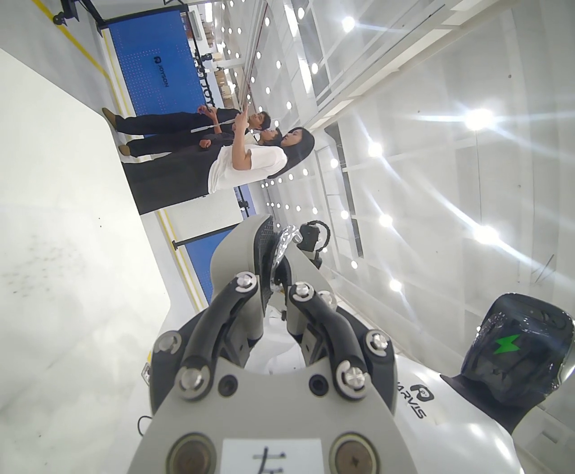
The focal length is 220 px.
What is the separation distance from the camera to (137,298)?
1.640 ft

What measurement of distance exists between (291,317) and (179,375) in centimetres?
4.8

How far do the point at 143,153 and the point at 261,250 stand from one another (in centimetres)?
251.4

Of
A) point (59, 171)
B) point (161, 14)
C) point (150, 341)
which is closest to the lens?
point (59, 171)

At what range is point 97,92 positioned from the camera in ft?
6.540

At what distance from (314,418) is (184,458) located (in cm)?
3.2

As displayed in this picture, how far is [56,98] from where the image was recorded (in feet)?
1.209

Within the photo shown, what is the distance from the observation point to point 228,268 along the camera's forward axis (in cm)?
10.5

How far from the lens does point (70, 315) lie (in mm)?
290

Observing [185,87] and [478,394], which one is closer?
[478,394]

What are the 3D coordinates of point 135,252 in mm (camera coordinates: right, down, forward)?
(-376, 41, 550)

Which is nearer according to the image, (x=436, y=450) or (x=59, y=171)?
(x=436, y=450)

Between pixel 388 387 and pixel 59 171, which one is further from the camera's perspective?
pixel 59 171

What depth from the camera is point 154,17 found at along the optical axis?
7.971ft

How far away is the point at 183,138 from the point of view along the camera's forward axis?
2061 mm

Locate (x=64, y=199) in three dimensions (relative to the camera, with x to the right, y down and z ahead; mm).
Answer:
(-362, -64, 340)

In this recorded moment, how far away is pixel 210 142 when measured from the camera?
1857mm

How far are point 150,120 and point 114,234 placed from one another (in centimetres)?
207.7

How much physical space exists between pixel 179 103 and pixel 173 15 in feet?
3.682

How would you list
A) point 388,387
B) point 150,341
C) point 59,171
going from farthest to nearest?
1. point 150,341
2. point 59,171
3. point 388,387

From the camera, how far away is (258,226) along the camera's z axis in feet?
0.380

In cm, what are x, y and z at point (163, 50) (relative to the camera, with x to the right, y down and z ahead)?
(-144.6, -233.1, 250.7)

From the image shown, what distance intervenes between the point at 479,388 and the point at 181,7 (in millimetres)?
4153
